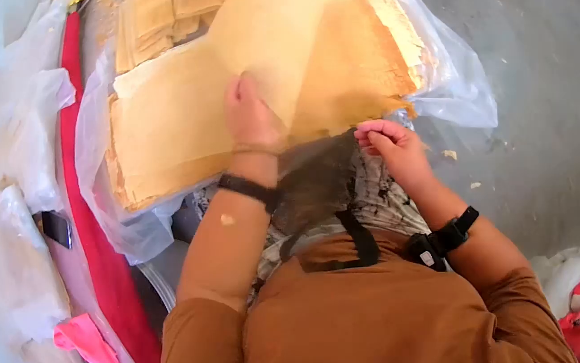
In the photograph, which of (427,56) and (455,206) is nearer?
(455,206)

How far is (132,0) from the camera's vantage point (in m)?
0.509

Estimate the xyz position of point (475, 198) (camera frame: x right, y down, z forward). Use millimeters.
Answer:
(727, 77, 906)

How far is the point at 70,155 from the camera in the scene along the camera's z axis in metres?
0.482

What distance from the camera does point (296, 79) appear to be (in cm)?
43.8

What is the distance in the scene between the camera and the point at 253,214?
0.347 meters

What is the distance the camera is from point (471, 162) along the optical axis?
89.7cm

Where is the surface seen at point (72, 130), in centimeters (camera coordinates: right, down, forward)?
(-51.6, -11.0, 48.8)

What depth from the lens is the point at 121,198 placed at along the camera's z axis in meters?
0.580

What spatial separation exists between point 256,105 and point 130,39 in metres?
0.445

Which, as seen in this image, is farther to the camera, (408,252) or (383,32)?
(383,32)

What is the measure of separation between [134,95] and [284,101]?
393 millimetres

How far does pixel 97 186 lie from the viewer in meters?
0.591

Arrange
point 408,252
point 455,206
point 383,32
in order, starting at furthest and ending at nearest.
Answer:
1. point 383,32
2. point 408,252
3. point 455,206

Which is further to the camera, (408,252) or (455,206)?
(408,252)

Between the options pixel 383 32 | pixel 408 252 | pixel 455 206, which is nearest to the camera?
pixel 455 206

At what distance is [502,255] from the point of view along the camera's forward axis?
0.279 meters

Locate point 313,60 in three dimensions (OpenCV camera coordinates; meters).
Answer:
(0.043, -0.231, 0.487)

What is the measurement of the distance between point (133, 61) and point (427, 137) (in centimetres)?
99.4

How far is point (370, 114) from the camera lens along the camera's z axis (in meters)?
0.495

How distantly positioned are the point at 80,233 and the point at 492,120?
3.115 feet

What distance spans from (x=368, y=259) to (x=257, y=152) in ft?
0.681

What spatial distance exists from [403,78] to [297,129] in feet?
0.755
